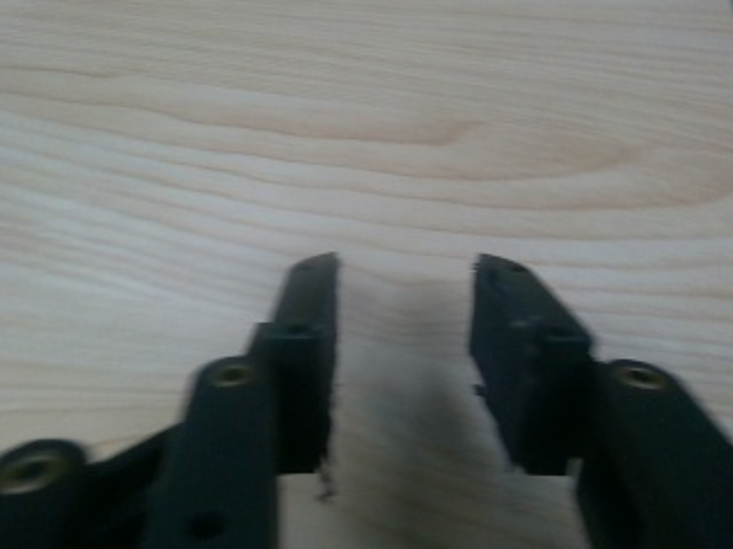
Work out how far the spot at [287, 396] is from the camera's viewpoint.
Answer: 7.5 cm
Work out how far the spot at [562, 126] is from the camera's viewpoint.
Answer: 16.7 cm
Work out how far the spot at [715, 62] is from the camera's viewpoint.
Answer: 18.3 cm
Work out how far the spot at [266, 76] is from the camera's viewpoint.
Answer: 18.4 cm
Work out how far the spot at [72, 33] is from the camera's viewpoint.
Answer: 20.1 cm
Work out how far the spot at [95, 26] is from the camera's viewpoint.
Answer: 20.3 cm
